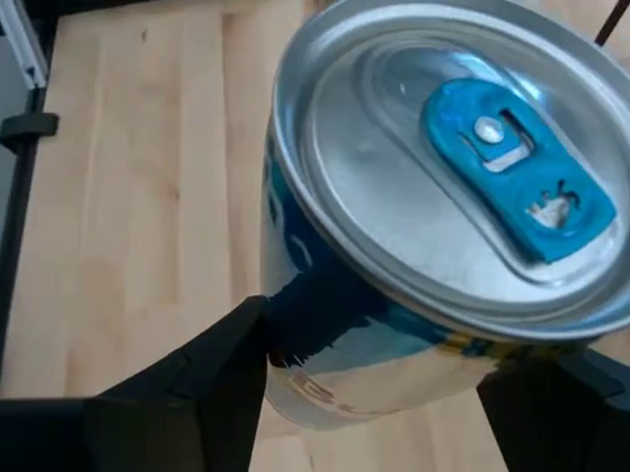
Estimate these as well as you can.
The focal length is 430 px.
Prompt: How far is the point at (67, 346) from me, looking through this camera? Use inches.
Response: I'd say 14.0 in.

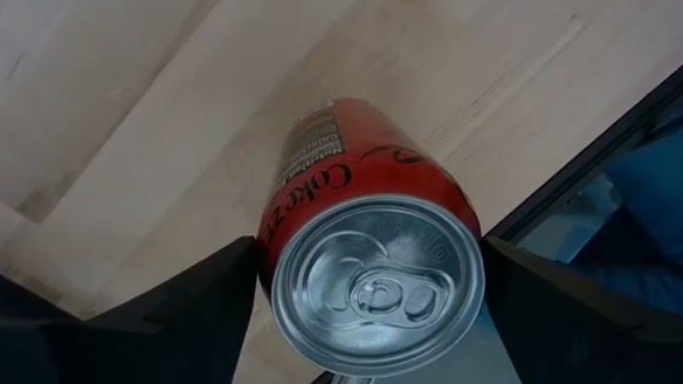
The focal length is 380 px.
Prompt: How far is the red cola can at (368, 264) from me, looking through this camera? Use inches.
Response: I'd say 3.7 in.

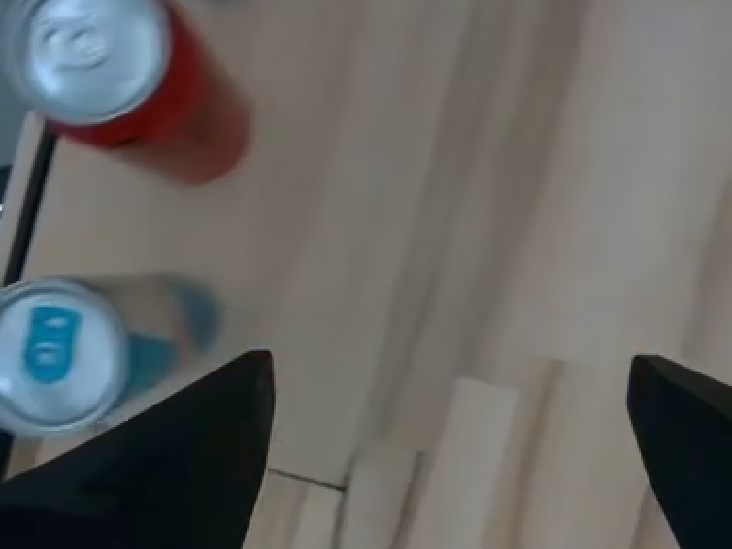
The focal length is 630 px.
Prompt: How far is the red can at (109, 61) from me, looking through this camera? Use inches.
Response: I'd say 8.7 in.

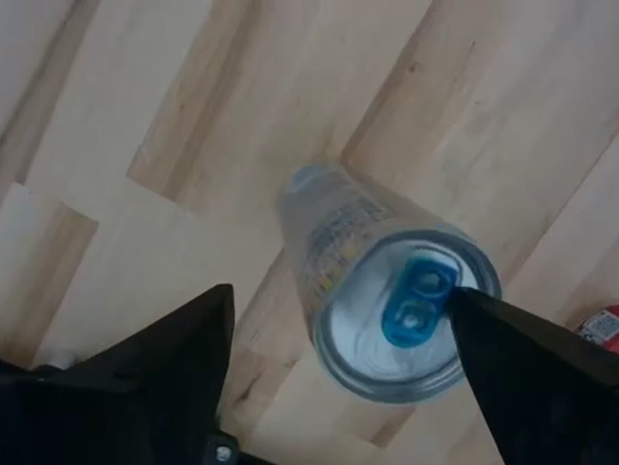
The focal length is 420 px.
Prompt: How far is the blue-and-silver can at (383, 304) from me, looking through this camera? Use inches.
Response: I'd say 4.3 in.

